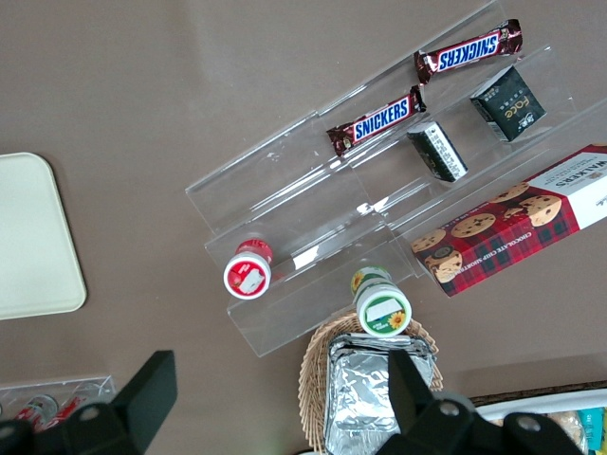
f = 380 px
depth of the point at <208, 290>
In meters, please. Digits only.
=> 0.600
Report the depth value at the point at <335, 393>. In meters, please. Digits only.
=> 0.549
If you measured from the camera, would the point at <488, 95> or the point at <89, 309> be closer?
=> point at <488, 95>
